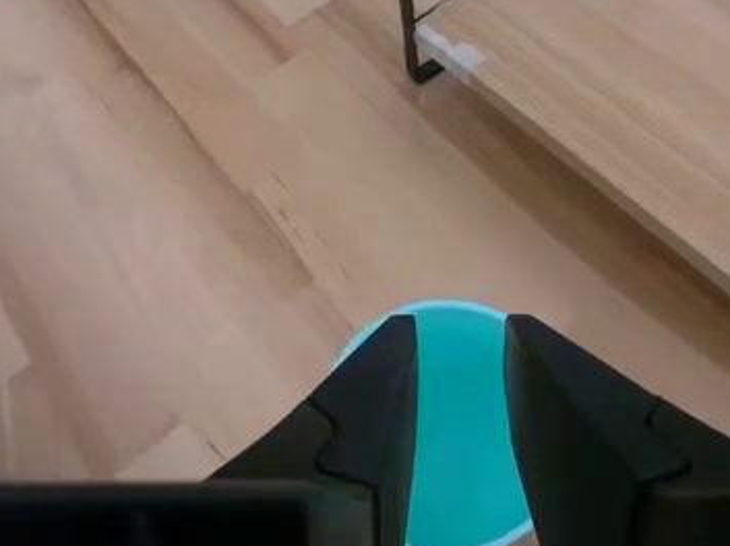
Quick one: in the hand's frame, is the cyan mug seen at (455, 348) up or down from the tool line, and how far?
7.5 cm down
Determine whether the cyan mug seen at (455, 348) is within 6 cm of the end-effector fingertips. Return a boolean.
false
